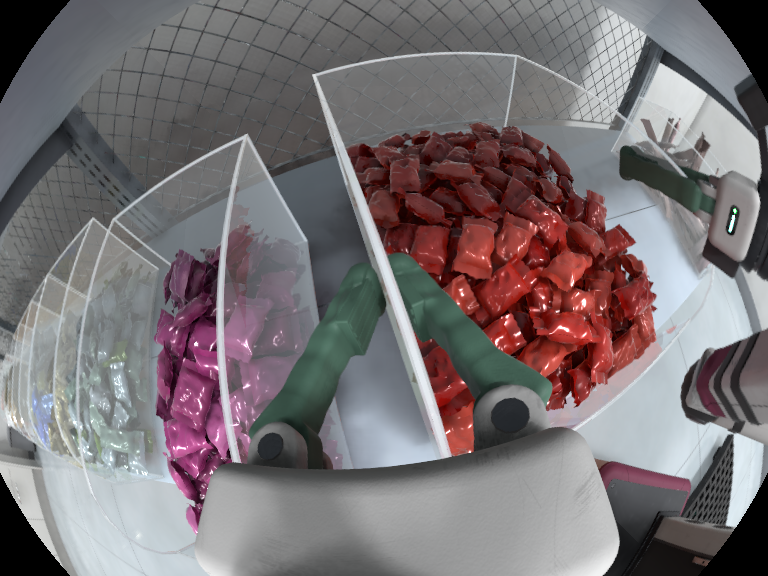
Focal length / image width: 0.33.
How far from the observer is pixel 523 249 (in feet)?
0.534

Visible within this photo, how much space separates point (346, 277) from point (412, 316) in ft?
0.132

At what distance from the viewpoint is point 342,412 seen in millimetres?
220

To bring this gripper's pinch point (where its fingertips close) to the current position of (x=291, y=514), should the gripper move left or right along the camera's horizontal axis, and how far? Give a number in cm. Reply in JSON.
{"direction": "left", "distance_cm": 1.7}

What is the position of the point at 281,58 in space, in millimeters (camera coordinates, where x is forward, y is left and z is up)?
(319, 194, 434)

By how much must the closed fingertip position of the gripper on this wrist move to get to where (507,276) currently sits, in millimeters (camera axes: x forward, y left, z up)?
(19, -81, 4)

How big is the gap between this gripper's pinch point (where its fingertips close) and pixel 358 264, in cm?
1.9

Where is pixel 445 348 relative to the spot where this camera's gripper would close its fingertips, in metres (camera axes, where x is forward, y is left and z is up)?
(-0.044, -0.023, -0.026)

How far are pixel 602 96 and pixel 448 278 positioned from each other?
101.5cm

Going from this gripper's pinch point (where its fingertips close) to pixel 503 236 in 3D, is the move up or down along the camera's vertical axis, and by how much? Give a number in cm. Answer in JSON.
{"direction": "up", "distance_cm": 3.4}

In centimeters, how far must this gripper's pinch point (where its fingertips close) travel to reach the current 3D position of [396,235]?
7.3

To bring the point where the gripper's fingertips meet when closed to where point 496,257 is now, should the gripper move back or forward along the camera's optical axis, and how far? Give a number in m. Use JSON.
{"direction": "forward", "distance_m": 0.035}

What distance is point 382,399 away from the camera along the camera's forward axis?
0.222 meters

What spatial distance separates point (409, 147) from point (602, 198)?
0.207m

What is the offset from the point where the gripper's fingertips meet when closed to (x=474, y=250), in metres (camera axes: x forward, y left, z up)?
(0.028, -0.061, 0.021)

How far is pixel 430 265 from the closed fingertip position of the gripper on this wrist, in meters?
0.057

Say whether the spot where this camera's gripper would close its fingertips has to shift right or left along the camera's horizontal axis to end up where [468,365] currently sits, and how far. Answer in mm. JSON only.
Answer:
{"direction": "right", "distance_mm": 24}

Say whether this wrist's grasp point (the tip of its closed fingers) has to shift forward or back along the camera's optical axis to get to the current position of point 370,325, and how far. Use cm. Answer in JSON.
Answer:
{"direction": "back", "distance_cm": 1.7}

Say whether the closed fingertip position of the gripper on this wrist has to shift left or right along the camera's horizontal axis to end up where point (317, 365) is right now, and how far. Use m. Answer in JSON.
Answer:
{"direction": "left", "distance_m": 0.024}

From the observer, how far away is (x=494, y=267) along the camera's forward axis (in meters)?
0.175
